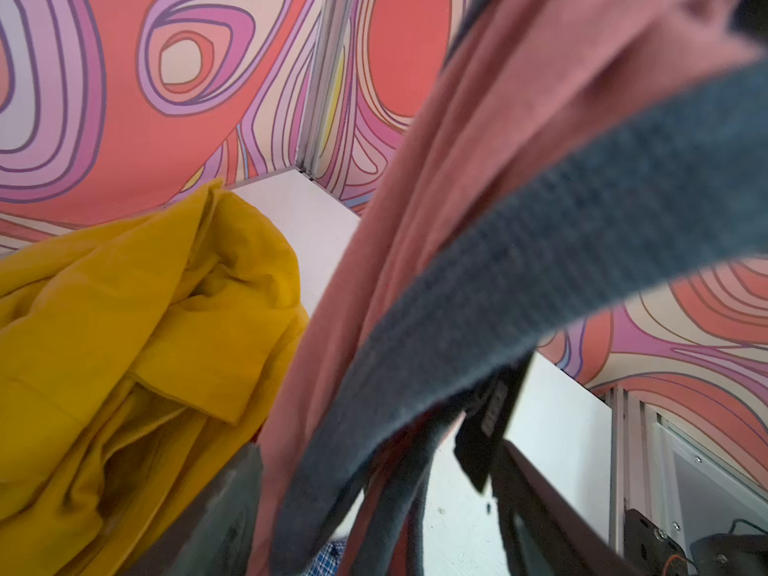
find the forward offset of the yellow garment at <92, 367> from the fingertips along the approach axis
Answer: Around 58 millimeters
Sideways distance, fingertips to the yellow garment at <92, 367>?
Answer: Left by 127 millimeters
